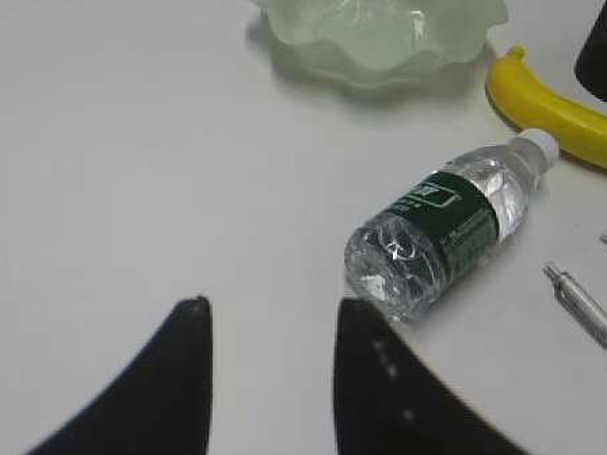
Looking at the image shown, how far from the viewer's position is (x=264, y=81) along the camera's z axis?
536 mm

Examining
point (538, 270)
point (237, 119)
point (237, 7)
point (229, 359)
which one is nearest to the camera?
point (229, 359)

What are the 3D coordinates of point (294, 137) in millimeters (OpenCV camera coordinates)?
(-7, -68, 500)

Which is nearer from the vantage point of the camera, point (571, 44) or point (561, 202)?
point (561, 202)

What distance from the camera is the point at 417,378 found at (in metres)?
0.093

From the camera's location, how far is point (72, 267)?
411 mm

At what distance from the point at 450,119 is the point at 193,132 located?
20.1cm

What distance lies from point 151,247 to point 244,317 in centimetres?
7.9

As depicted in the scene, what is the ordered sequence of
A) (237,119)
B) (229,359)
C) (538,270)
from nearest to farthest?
(229,359), (538,270), (237,119)

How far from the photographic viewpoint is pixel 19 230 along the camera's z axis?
0.424 metres

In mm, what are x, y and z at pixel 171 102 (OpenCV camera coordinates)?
(-104, -98, 512)

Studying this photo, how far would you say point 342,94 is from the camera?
0.535 metres

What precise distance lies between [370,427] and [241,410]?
288mm

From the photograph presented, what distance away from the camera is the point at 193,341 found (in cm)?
10.0

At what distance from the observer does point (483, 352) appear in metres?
0.405

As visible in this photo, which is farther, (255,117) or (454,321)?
(255,117)

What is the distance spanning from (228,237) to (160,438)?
362 mm

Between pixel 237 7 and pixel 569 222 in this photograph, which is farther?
pixel 237 7

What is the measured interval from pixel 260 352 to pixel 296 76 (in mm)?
251

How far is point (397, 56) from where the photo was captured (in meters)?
0.571

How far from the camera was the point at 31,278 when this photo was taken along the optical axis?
404 mm

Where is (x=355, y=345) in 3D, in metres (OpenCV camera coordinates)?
(0.008, 0.017, 0.101)

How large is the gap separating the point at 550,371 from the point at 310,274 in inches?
5.77
